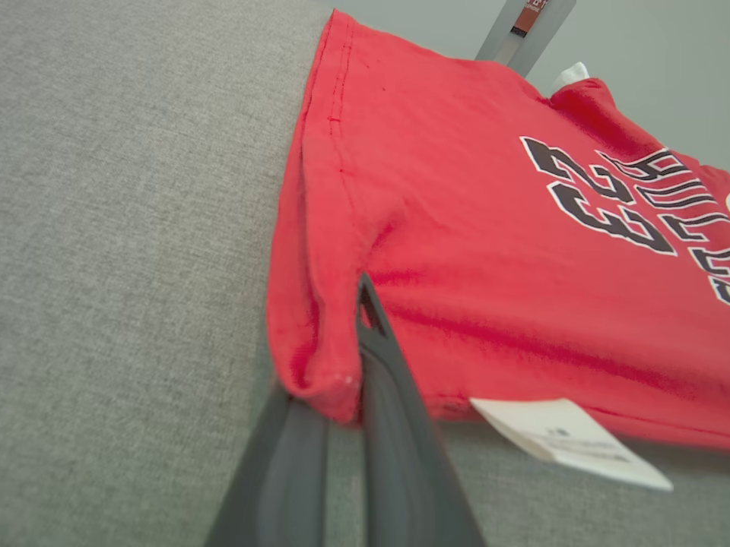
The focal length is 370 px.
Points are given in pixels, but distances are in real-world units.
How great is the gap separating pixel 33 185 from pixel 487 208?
18.4cm

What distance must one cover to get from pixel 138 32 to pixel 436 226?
0.197 metres

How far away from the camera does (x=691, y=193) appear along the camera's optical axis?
264mm

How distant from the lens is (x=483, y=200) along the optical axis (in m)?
0.180

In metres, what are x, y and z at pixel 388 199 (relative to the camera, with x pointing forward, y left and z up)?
(0.144, -0.009, 0.029)

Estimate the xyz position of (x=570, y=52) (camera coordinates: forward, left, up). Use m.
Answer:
(0.623, -0.345, 0.371)

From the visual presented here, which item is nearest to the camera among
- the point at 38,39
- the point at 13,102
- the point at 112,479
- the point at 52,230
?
the point at 112,479

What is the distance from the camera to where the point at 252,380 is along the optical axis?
114mm

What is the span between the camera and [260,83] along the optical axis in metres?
0.195

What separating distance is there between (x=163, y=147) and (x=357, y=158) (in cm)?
8.2

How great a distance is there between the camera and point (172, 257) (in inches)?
4.86

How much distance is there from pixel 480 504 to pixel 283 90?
0.682ft

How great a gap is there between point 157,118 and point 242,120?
0.126 feet

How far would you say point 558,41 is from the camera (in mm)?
612

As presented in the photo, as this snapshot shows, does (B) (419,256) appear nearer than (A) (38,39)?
Yes

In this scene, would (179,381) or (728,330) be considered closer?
(179,381)

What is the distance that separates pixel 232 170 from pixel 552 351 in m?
0.142

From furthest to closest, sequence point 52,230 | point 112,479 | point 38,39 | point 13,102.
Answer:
point 38,39
point 13,102
point 52,230
point 112,479

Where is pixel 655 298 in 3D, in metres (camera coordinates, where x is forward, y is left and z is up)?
(0.177, -0.132, -0.011)

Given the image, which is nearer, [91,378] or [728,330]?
[91,378]

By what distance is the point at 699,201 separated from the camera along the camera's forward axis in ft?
0.854

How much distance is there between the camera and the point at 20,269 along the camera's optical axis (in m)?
0.104

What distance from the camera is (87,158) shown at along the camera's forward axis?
0.132m
